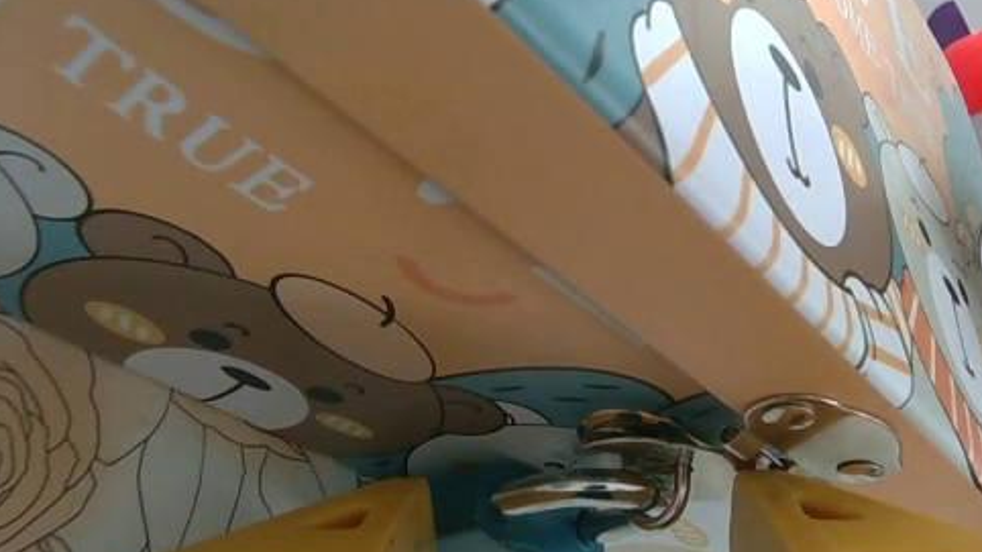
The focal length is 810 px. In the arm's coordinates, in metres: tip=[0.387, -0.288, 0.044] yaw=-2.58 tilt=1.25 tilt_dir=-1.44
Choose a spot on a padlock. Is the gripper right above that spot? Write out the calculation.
Padlock: pixel (536, 536)
Going straight down, the gripper lands at: (584, 513)
Offset right in the picture ≈ 0.000 m
Offset up in the picture ≈ -0.002 m
Picture right, in the arm's axes = (cos(yaw), sin(yaw)) = (cos(-2.58), sin(-2.58)) = (-0.846, -0.533)
Picture up, in the arm's axes = (-sin(yaw), cos(yaw)) = (0.533, -0.846)
Move = offset right * picture right + offset up * picture up = 0.000 * (-0.846, -0.533) + (-0.002) * (0.533, -0.846) = (-0.001, 0.002) m
New position = tip + move = (0.387, -0.288) + (-0.001, 0.002) = (0.386, -0.286) m
Length of the move = sqrt((-0.001)^2 + 0.002^2) = 0.002 m
Lined up (within 0.02 m)? 0.002 < 0.02, so yes
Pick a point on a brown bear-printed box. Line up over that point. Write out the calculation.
Brown bear-printed box: pixel (333, 31)
Going straight down, the gripper lands at: (584, 513)
Offset right in the picture ≈ -0.059 m
Offset up in the picture ≈ 0.013 m
Picture right, in the arm's axes = (cos(yaw), sin(yaw)) = (cos(-2.58), sin(-2.58)) = (-0.846, -0.533)
Picture up, in the arm's axes = (-sin(yaw), cos(yaw)) = (0.533, -0.846)
Move = offset right * picture right + offset up * picture up = -0.059 * (-0.846, -0.533) + 0.013 * (0.533, -0.846) = (0.057, 0.020) m
New position = tip + move = (0.387, -0.288) + (0.057, 0.020) = (0.444, -0.268) m
Length of the move = sqrt(0.057^2 + 0.020^2) = 0.060 m
Lined up already (within 0.02 m)? 0.060 >= 0.02, so no
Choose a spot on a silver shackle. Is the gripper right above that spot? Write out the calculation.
Silver shackle: pixel (581, 489)
Going straight down, the gripper lands at: (584, 513)
Offset right in the picture ≈ -0.004 m
Offset up in the picture ≈ 0.000 m
Picture right, in the arm's axes = (cos(yaw), sin(yaw)) = (cos(-2.58), sin(-2.58)) = (-0.846, -0.533)
Picture up, in the arm's axes = (-sin(yaw), cos(yaw)) = (0.533, -0.846)
Move = offset right * picture right + offset up * picture up = -0.004 * (-0.846, -0.533) + 0.000 * (0.533, -0.846) = (0.003, 0.002) m
New position = tip + move = (0.387, -0.288) + (0.003, 0.002) = (0.390, -0.286) m
Length of the move = sqrt(0.003^2 + 0.002^2) = 0.004 m
Lined up (within 0.02 m)? 0.004 < 0.02, so yes
